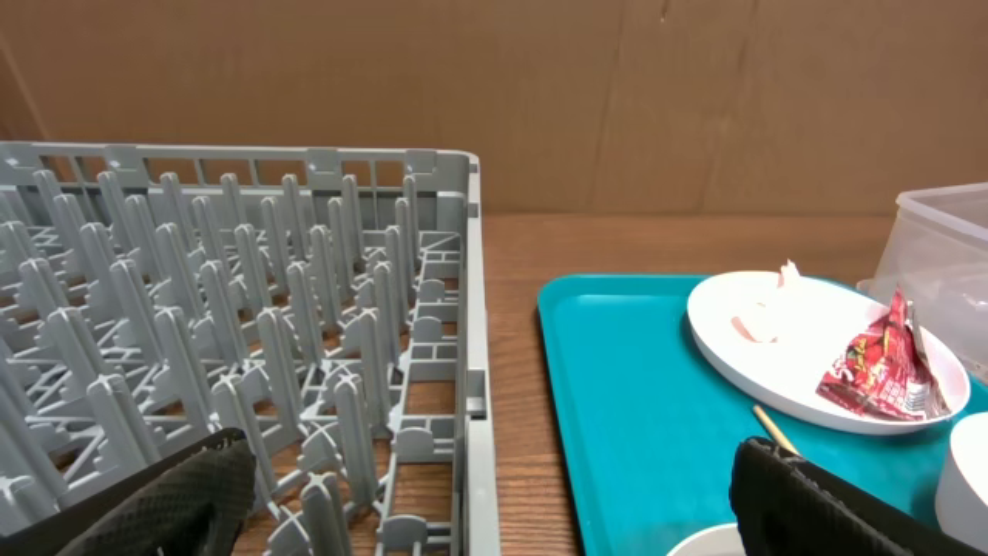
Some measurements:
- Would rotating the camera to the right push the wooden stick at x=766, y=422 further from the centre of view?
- No
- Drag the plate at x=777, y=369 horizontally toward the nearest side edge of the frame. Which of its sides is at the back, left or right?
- Left
